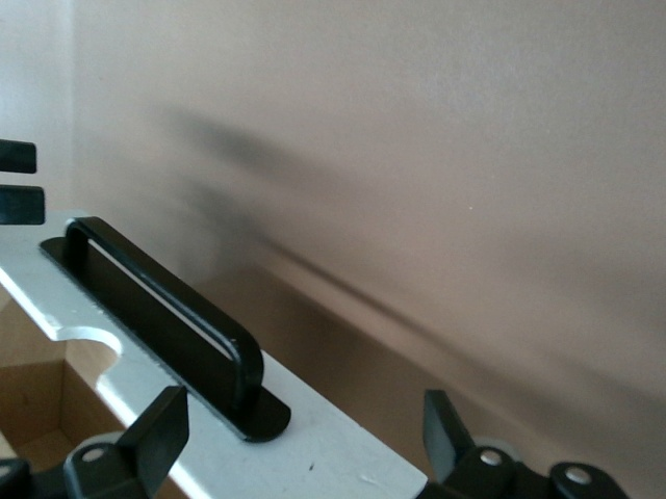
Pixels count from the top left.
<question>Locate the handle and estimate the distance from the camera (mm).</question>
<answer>156,312, 222 millimetres</answer>
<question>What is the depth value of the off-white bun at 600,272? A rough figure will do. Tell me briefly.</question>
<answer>I can't answer that: there isn't an off-white bun in the photo.</answer>
